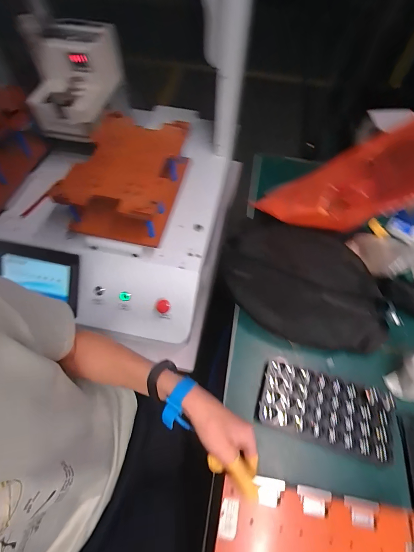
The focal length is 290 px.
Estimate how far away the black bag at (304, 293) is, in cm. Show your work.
Endpoints: (222, 267), (385, 305)
Actual size ≈ 31.6 cm
Apparent size = √((385 - 222)² + (305 - 267)²) = 167 px
Distance from the camera = focal length × actual size / apparent size = 290 × 31.6 / 167 = 54.9 cm
